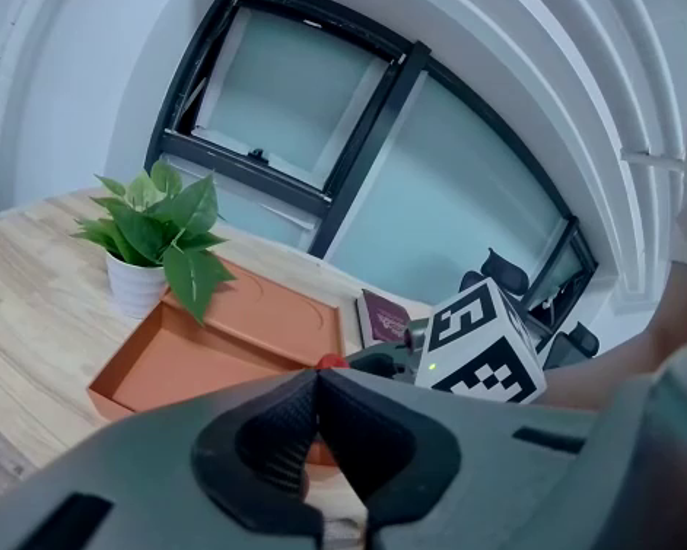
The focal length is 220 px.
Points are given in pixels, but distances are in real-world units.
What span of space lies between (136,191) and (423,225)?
124.7 centimetres

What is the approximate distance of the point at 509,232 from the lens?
132.8cm

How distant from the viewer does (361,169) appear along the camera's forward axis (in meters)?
0.920

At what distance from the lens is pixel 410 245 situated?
4.102ft

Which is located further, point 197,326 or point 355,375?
point 197,326

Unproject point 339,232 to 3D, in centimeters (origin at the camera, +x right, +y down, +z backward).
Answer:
(-2.0, -21.9, -112.5)

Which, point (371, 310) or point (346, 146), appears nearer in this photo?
point (371, 310)

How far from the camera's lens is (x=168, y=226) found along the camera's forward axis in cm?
19.7

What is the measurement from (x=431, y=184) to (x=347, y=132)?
1.687ft

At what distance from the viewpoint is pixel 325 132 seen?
0.991 metres

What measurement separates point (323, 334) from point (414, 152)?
106.7 cm

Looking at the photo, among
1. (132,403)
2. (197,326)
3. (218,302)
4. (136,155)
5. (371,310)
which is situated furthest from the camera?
(136,155)

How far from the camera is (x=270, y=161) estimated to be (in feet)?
3.360

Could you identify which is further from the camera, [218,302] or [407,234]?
[407,234]

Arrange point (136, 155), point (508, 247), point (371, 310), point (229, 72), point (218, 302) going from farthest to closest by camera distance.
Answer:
point (508, 247) > point (229, 72) > point (136, 155) > point (371, 310) > point (218, 302)

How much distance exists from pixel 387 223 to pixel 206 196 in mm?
1049

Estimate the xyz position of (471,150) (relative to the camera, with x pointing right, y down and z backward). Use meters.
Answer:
(0.722, -0.664, -1.045)

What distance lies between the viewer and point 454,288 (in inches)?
57.15

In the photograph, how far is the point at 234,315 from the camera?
25.0cm

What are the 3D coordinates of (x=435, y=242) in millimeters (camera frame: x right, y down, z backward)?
(544, -185, -1267)

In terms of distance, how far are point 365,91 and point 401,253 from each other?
0.883 m

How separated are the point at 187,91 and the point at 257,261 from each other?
898 mm

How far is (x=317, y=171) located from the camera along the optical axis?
1093 mm
